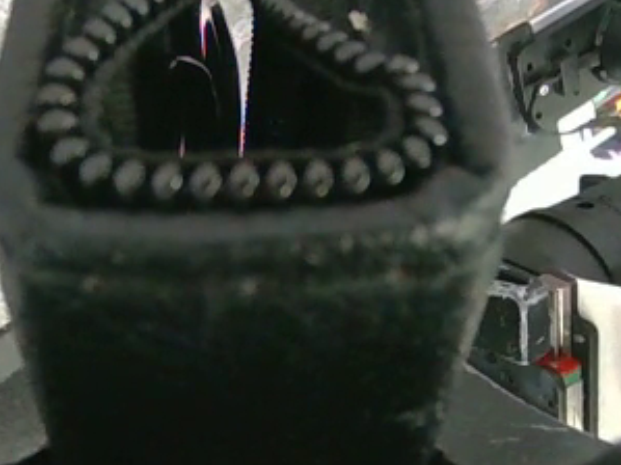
Q: What distance is the surface at (565, 266) from the camera at in inches? Digits only.
A: 10.6
Q: Is the surface at (98, 324) less than 4.1 in away from where the picture was taken?
A: Yes
Q: How far apart are the surface at (495, 358) and the surface at (325, 335) in real space, point to point in inches? Digits only.
A: 7.4
